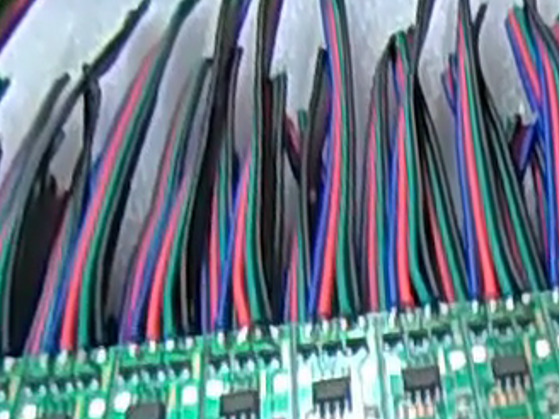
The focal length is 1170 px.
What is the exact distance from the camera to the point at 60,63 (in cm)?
24.8

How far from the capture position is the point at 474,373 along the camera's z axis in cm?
15.9

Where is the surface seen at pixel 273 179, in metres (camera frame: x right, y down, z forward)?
(-0.001, -0.005, 0.204)

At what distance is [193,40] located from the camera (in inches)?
9.52

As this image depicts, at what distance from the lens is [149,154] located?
22.5cm

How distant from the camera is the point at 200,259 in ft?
0.605

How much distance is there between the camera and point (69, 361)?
17.4cm

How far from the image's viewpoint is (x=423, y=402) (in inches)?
6.12

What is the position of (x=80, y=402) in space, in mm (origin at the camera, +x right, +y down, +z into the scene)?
(-26, 26, 167)

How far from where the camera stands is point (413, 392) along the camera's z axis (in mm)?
157

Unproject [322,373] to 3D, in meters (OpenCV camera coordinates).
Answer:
(0.006, 0.023, 0.163)

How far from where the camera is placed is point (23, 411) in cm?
16.7
